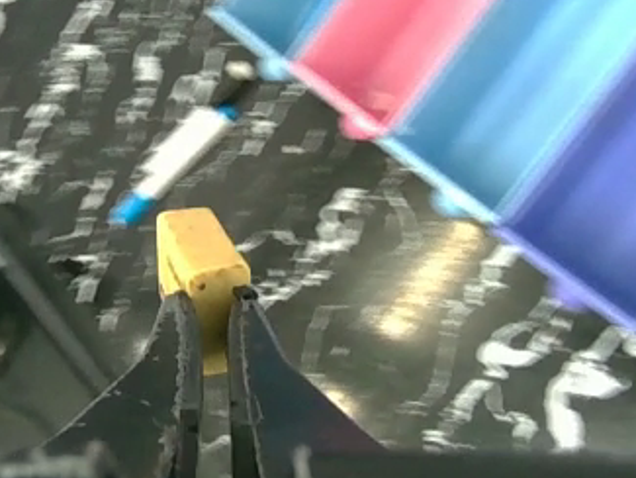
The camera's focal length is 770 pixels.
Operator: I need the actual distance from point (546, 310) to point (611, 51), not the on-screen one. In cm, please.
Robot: Around 14.3 cm
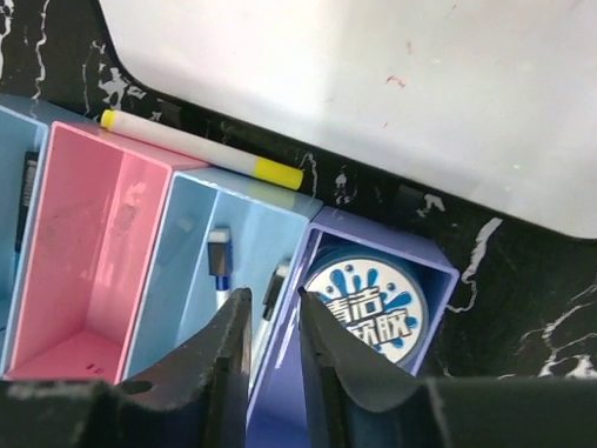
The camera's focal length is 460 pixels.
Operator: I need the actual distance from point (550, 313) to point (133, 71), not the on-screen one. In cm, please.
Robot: Around 28.7 cm
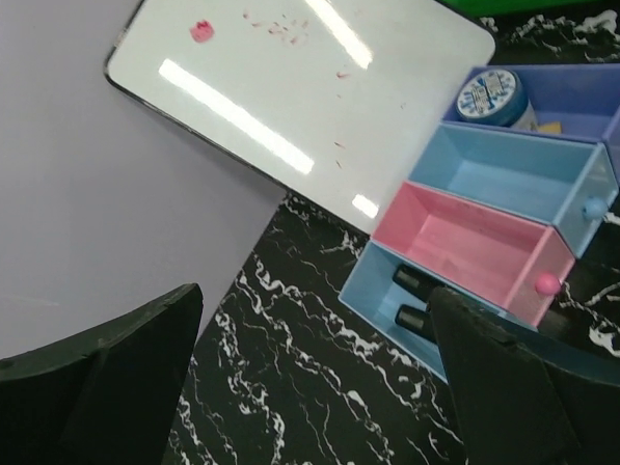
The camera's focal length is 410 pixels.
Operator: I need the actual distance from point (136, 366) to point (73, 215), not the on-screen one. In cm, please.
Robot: Around 53.5 cm
